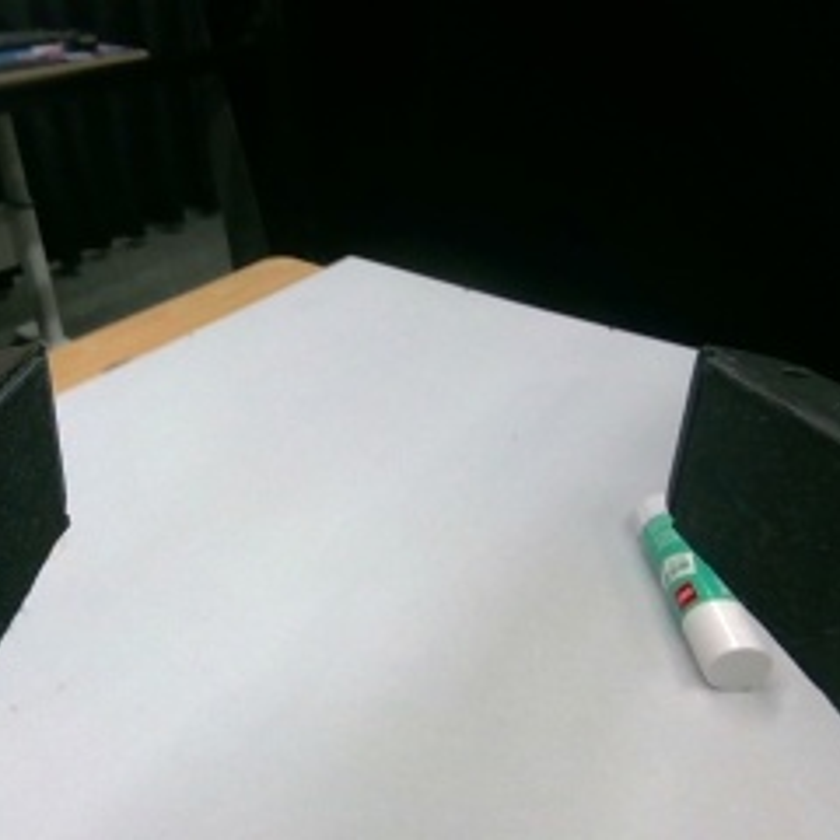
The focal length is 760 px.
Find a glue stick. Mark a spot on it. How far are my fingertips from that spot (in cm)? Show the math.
Where the fingertips would meet: at (348, 388), depth ≈ 10.8 cm
Glue stick: at (719, 628), depth ≈ 29.9 cm
Forward = object depth - fingertip depth = 29.9 - 10.8 = 19.1 cm
Right of the fingertips ≈ 15.5 cm
Down from the fingertips ≈ 8.7 cm
Total distance = √(forward² + right² + down²) = √(19.1² + 15.5² + 8.7²) = 26.1 cm
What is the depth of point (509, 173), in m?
1.091
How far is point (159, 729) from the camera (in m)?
0.299
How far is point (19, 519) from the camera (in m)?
0.086
